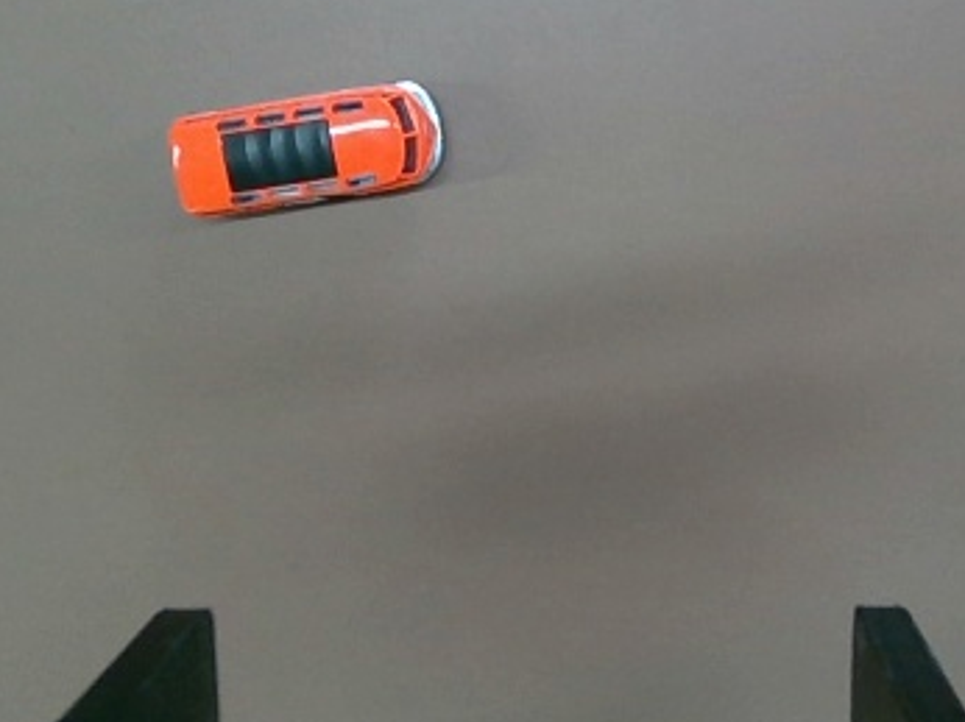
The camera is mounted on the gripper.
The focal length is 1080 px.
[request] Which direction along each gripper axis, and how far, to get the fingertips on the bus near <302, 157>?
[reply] 13.0 centimeters left, 6.1 centimeters up and 34.1 centimeters forward
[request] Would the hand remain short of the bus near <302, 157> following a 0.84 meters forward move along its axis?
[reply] No
